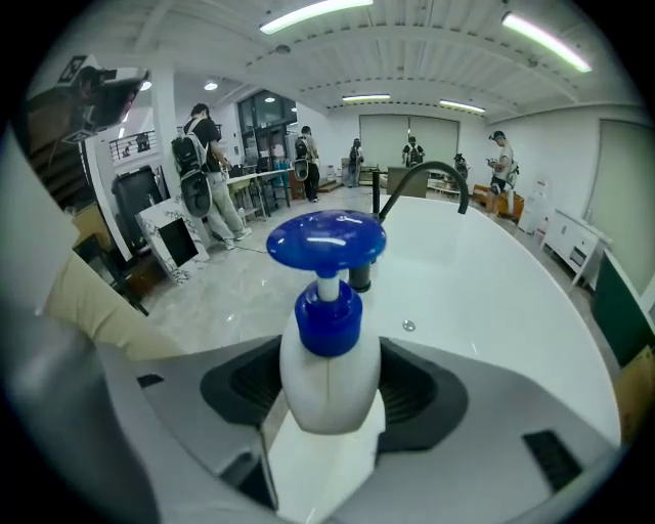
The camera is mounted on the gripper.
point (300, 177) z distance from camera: 9.8 feet
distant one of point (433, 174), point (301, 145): point (433, 174)
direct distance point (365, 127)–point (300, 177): 12.3 feet
